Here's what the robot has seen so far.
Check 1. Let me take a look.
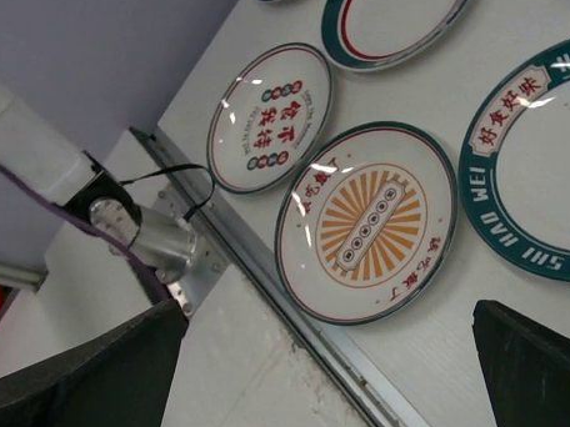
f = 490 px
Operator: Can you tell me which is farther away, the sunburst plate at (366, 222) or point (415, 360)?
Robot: sunburst plate at (366, 222)
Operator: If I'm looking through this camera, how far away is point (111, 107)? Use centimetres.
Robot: 79.6
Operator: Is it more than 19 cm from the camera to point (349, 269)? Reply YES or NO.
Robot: YES.
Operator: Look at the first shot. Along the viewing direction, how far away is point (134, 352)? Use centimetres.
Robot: 11.6
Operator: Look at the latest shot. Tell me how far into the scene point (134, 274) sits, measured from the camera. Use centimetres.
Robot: 68.1
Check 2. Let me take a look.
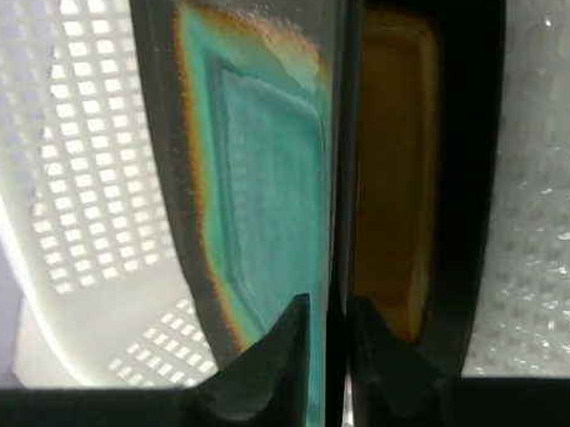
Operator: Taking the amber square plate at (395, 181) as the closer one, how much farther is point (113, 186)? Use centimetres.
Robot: 8.8
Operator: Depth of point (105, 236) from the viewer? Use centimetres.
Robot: 30.7
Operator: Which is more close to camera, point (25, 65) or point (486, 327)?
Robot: point (486, 327)
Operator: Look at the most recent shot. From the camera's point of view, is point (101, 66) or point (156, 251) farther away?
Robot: point (156, 251)
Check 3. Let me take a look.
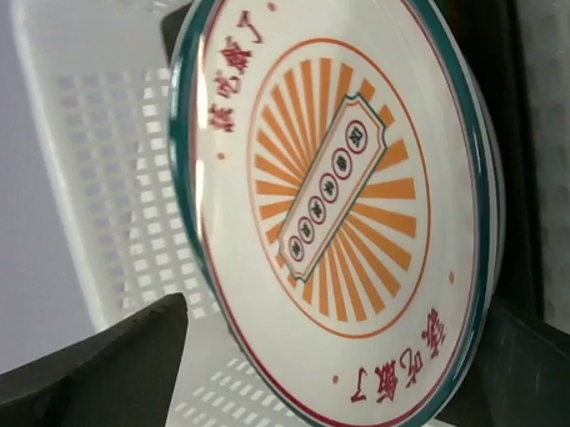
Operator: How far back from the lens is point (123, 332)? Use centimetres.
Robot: 11.6
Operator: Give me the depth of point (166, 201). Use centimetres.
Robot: 30.7
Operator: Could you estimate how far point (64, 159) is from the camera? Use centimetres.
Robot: 29.3
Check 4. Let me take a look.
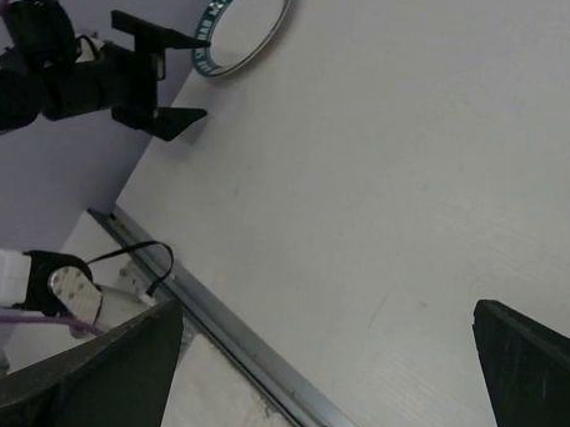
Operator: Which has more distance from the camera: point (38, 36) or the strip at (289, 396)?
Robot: point (38, 36)
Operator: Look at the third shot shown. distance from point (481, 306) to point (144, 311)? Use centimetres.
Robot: 9.1
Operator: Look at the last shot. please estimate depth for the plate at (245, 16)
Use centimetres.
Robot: 73.5
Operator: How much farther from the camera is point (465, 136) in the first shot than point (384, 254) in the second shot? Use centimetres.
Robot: 17.7
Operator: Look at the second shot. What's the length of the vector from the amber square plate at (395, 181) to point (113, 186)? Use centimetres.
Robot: 17.1
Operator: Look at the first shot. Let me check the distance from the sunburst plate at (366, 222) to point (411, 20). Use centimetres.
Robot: 22.1
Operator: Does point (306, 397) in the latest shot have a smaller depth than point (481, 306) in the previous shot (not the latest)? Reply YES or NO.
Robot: NO.
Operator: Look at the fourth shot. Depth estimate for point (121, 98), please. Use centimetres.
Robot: 61.5
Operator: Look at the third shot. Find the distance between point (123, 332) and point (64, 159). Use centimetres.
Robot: 20.5
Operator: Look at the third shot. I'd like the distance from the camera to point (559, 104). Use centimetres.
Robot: 17.5
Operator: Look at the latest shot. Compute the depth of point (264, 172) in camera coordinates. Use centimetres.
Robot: 58.4
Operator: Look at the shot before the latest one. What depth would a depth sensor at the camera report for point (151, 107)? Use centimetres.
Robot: 29.8
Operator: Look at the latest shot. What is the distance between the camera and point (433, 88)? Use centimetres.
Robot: 47.2
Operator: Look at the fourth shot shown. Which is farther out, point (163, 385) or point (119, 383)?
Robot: point (163, 385)
